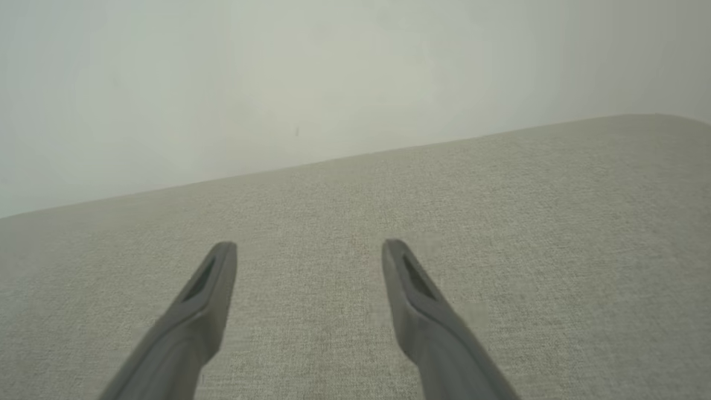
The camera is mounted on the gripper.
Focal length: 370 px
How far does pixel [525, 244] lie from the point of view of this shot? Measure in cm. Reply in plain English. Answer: Pixel [525, 244] lies at roughly 24.8 centimeters from the camera.
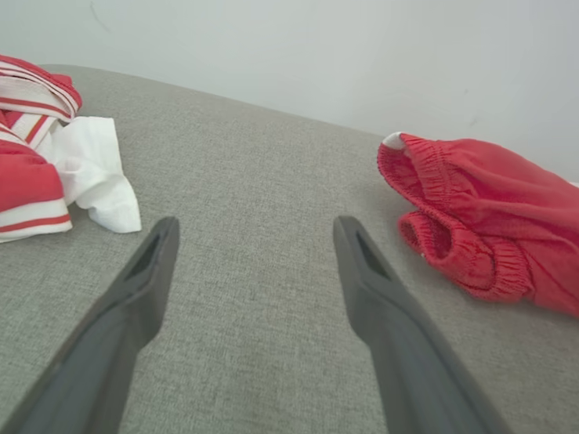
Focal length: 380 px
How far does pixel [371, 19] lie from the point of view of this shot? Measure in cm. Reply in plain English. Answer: Pixel [371, 19] lies at roughly 52.3 centimeters from the camera.
